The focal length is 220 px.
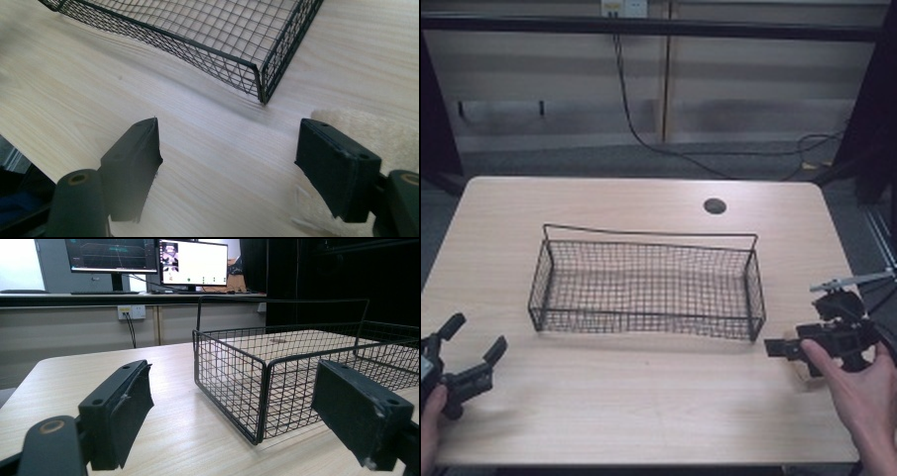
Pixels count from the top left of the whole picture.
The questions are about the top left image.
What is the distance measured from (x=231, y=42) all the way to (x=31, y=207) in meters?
0.37

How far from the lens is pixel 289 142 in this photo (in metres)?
0.20

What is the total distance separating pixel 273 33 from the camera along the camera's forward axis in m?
0.23

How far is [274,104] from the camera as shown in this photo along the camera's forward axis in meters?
0.21

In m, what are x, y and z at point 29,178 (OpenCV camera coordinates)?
(-0.388, 0.130, 0.462)

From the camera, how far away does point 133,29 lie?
11.09 inches

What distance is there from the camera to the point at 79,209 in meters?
0.05

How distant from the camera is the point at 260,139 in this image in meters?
0.20

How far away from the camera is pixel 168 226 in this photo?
20.7 centimetres

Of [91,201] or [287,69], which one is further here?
[287,69]

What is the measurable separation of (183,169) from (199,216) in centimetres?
4.7

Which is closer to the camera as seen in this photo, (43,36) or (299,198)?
(299,198)

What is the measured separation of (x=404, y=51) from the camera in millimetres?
190

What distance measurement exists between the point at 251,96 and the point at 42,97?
11.49 inches

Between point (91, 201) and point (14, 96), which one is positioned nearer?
point (91, 201)

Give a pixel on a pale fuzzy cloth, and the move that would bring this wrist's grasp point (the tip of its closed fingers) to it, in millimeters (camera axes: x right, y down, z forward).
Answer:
(380, 130), offset (89, 1, 9)

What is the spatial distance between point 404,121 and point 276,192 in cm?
12.0

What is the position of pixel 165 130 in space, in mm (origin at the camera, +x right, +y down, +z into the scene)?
(-48, 13, 235)
